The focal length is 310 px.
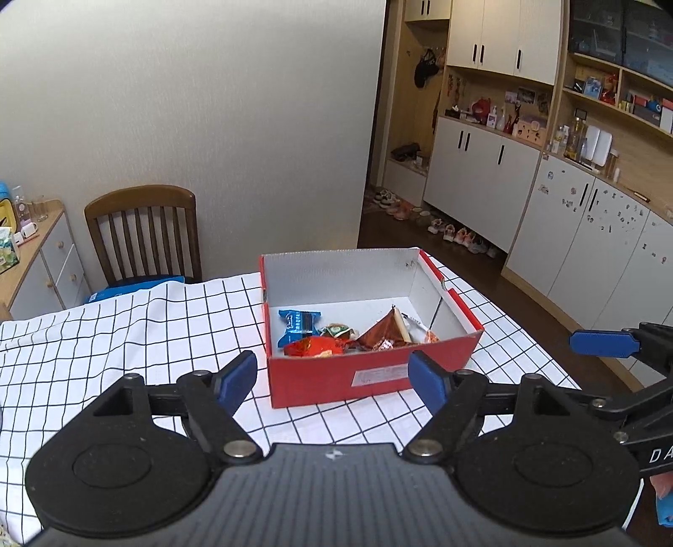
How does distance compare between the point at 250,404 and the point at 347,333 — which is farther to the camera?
the point at 347,333

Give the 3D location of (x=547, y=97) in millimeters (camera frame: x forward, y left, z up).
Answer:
(1597, -1567, 1337)

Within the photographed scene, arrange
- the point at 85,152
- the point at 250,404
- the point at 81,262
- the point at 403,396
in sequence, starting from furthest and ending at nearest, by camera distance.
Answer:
the point at 81,262, the point at 85,152, the point at 403,396, the point at 250,404

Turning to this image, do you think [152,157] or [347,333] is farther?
[152,157]

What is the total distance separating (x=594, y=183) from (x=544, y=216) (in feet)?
1.41

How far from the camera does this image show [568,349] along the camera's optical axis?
148.7cm

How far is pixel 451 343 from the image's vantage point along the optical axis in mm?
360

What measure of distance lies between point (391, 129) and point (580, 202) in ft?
6.39

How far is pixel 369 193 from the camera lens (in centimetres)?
303.1

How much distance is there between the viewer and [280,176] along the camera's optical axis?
3.876ft

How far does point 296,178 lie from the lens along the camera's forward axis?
1219 mm

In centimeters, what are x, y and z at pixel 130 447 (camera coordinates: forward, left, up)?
(5.1, 4.4, -3.6)

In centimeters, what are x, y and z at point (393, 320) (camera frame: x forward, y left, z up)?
(45.0, -8.9, -5.7)

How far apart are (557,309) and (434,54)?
8.274 ft

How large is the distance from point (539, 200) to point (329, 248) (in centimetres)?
139.9

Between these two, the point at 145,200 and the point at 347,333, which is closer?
the point at 347,333

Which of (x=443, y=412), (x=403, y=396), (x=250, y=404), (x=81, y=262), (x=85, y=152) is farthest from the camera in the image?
(x=81, y=262)

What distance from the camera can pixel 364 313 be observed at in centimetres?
53.9

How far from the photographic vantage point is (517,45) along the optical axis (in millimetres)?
1354

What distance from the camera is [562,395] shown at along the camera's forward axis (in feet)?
0.24

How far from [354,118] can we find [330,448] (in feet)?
4.33

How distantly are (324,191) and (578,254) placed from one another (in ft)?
5.09

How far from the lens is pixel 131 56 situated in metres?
0.66
